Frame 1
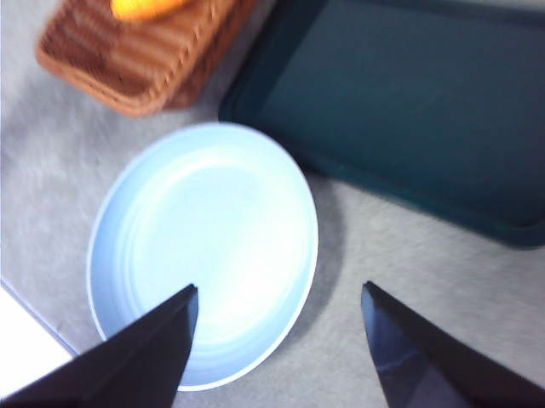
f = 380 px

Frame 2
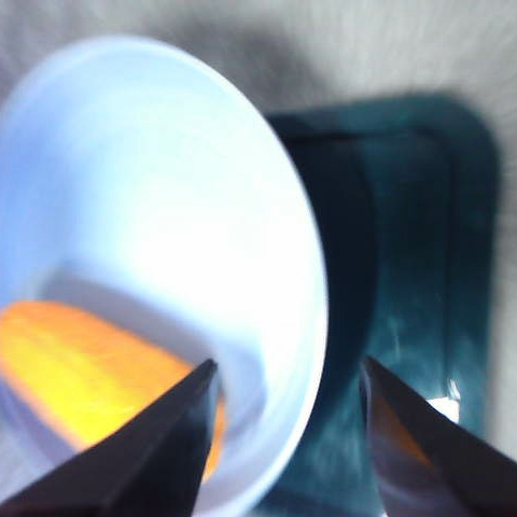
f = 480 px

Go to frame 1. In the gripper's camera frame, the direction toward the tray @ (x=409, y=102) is up.
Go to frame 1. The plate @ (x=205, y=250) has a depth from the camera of 310 mm.
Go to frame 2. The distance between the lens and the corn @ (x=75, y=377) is 191 mm.
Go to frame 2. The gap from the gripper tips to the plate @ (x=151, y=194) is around 131 mm.
